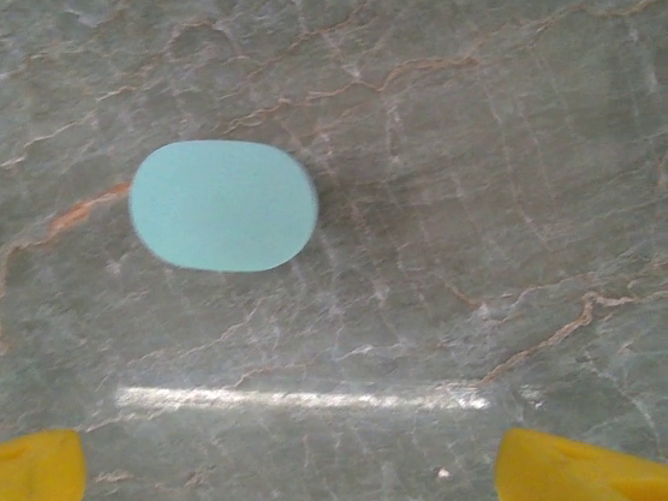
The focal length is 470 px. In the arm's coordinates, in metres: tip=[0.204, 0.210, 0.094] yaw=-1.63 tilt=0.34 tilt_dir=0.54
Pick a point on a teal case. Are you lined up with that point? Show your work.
Teal case: pixel (222, 203)
Going straight down, the gripper lands at: (332, 333)
Offset right in the image: about -0.032 m
Offset up in the image: about 0.048 m
Image right, in the arm's axes = (cos(yaw), sin(yaw)) = (cos(-1.63), sin(-1.63)) = (-0.059, -0.998)
Image up, in the arm's axes = (-sin(yaw), cos(yaw)) = (0.998, -0.059)
Move = offset right * image right + offset up * image up = -0.032 * (-0.059, -0.998) + 0.048 * (0.998, -0.059) = (0.050, 0.029) m
Target = tip + move = (0.204, 0.210) + (0.050, 0.029) = (0.254, 0.239) m
Distance to move = sqrt(0.050^2 + 0.029^2) = 0.058 m
Lined up (within 0.02 m)? 0.058 >= 0.02, so no
